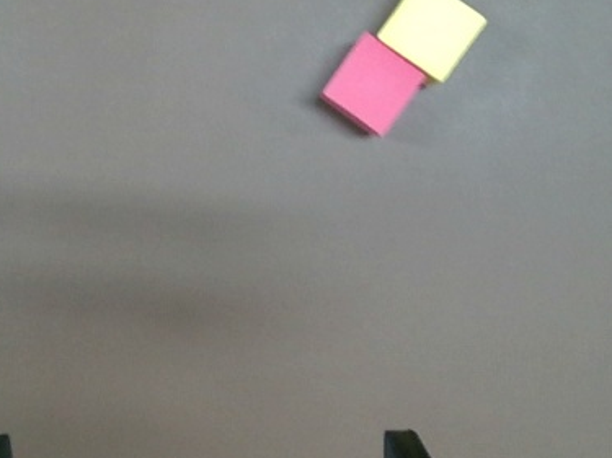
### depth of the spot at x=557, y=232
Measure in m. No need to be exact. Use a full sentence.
From where the picture was taken, the spot at x=557, y=232 is about 0.59 meters away.

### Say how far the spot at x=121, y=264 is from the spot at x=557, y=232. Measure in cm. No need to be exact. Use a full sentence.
Measured in 3D, the distance from the spot at x=121, y=264 to the spot at x=557, y=232 is 40 centimeters.

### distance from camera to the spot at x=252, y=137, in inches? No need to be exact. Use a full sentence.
Measured from the camera, the spot at x=252, y=137 is 22 inches away.

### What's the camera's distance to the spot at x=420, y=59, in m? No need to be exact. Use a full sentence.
The spot at x=420, y=59 appears at a camera distance of 0.51 meters.

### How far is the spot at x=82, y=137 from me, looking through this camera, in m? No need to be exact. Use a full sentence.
The spot at x=82, y=137 lies at roughly 0.57 meters from the camera.

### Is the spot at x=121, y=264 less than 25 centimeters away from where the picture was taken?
no

